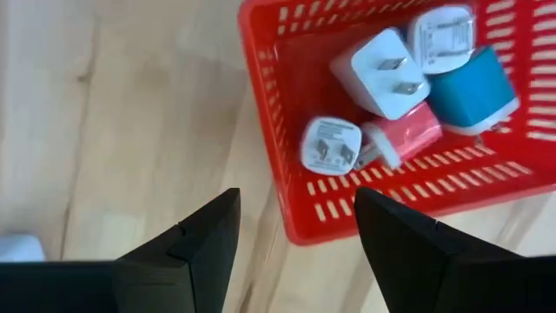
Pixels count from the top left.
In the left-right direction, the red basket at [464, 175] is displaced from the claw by 9.6 cm to the right.
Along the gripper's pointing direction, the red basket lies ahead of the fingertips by 5.0 cm.
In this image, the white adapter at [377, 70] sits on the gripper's right.
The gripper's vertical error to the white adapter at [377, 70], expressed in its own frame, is 4.5 cm up.
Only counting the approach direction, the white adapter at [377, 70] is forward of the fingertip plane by 4.4 cm.
